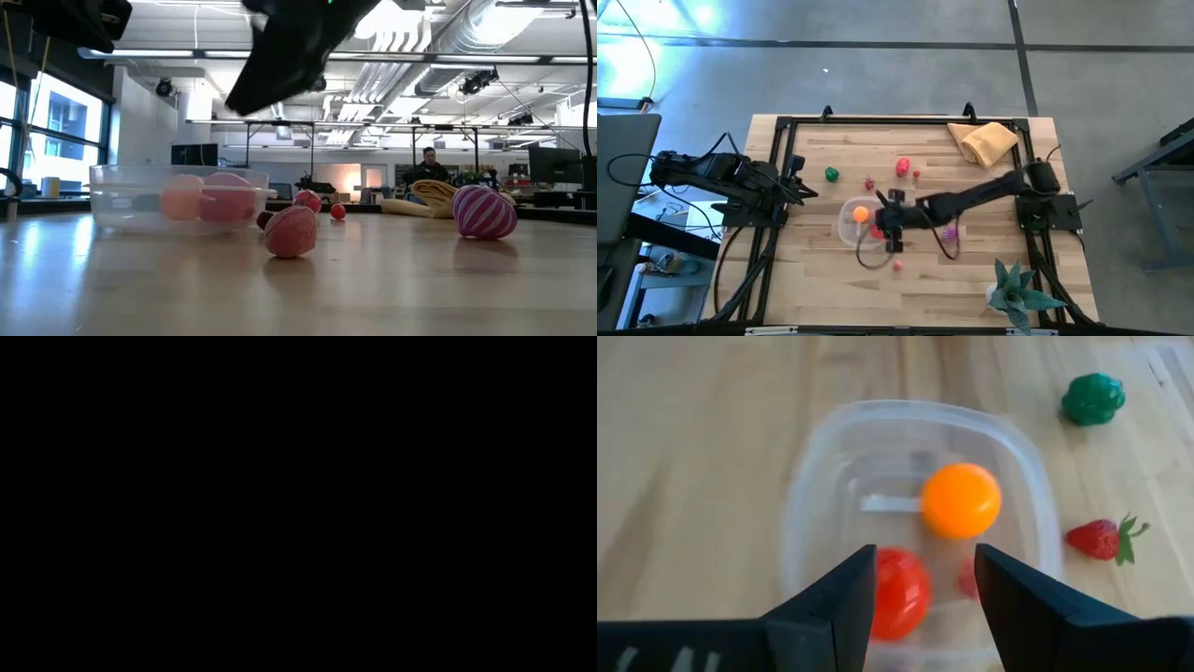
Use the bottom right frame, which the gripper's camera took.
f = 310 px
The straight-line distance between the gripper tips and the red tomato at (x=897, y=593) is 7 centimeters.
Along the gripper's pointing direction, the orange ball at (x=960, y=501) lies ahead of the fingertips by 9 centimeters.
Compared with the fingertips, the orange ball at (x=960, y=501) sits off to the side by 3 centimeters right.
